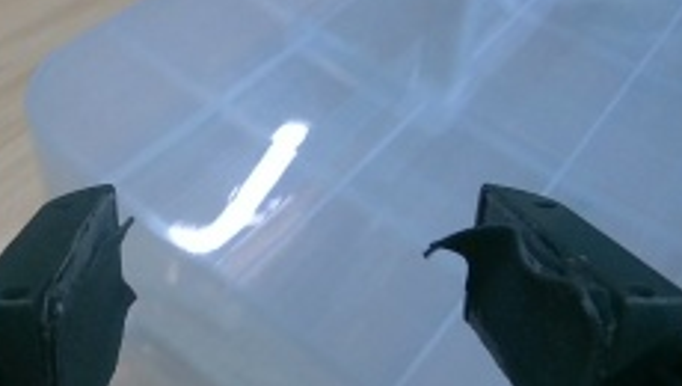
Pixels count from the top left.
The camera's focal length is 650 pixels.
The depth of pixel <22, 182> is 362 mm.
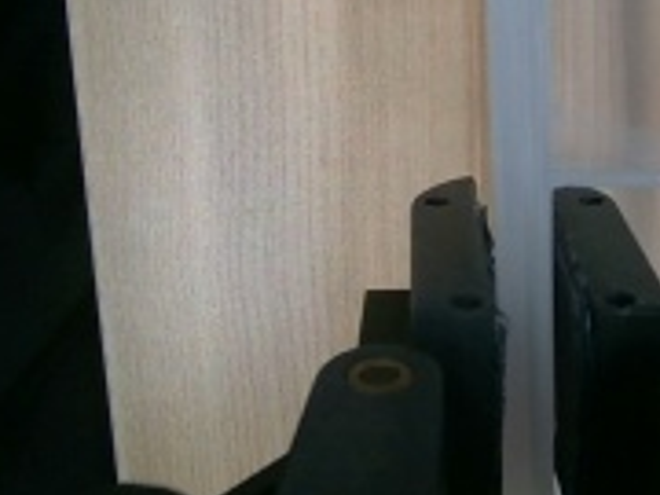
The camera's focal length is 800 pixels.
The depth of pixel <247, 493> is 69 mm.
